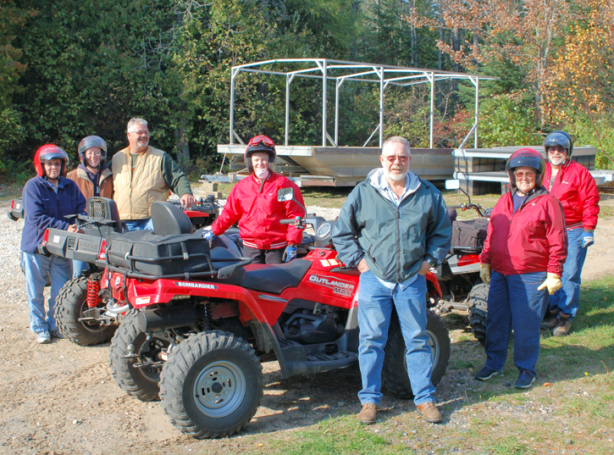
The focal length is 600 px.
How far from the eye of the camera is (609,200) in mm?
14898

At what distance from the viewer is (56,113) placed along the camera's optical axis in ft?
58.0

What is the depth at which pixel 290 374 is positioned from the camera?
3801 mm

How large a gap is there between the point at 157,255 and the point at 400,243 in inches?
56.2

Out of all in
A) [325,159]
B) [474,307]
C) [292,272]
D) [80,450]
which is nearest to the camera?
[80,450]

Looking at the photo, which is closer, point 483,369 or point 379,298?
point 379,298

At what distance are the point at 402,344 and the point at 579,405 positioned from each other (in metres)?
1.22

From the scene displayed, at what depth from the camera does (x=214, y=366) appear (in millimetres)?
3469

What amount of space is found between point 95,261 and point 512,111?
66.1 ft

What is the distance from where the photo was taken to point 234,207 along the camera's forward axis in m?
4.79

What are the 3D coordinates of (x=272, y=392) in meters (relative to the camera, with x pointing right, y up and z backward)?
(-0.25, -1.19, -4.31)

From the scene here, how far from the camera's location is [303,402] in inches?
163

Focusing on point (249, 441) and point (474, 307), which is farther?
point (474, 307)

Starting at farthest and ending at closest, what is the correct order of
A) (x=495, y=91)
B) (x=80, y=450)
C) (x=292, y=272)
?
(x=495, y=91)
(x=292, y=272)
(x=80, y=450)

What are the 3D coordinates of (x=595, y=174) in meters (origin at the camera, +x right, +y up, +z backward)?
(6.86, 1.27, -14.16)

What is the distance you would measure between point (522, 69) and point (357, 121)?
664 cm

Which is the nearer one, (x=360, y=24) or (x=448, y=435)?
(x=448, y=435)

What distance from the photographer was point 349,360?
13.2 feet

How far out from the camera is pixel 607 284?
7.41 metres

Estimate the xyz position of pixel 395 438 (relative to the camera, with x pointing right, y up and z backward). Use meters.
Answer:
(0.52, -1.24, -3.51)

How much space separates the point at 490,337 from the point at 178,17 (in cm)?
1795

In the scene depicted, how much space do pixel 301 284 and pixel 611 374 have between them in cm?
251

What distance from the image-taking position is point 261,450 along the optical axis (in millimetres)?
3320
